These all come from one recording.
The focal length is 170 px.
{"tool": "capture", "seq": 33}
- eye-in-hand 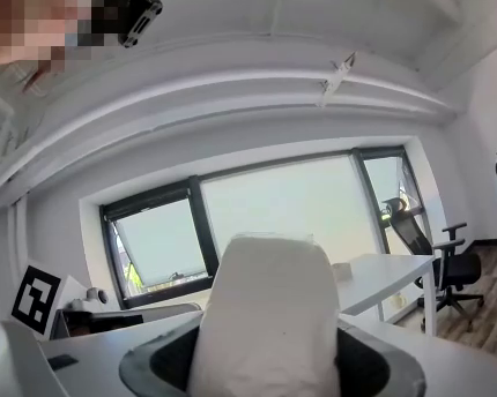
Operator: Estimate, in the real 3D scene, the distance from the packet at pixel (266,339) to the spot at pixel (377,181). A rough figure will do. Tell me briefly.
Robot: Around 235 cm, point to point.
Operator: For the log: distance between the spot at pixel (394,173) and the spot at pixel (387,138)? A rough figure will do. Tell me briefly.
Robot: Around 66 cm, point to point.
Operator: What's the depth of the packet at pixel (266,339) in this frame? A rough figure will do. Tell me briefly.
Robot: Roughly 7 cm.
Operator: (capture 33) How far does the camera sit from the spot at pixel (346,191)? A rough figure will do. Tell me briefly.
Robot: Roughly 166 cm.
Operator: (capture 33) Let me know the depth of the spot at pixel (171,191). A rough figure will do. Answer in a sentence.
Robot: It's 145 cm away.
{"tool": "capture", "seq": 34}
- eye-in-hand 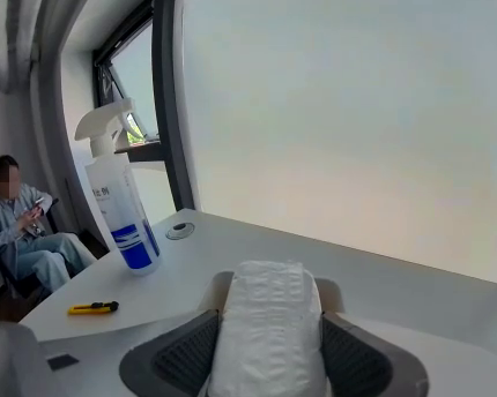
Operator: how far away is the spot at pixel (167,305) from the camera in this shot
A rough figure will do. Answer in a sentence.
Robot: I'd say 19 cm.
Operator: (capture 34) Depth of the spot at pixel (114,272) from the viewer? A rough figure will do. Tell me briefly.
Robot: 25 cm from the camera.
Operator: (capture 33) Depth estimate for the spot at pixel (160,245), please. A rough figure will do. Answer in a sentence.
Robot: It's 150 cm away.
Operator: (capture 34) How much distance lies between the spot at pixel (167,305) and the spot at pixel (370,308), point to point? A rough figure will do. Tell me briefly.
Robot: Just about 25 cm.
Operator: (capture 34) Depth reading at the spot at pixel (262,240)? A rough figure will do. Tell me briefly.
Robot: Around 30 cm.
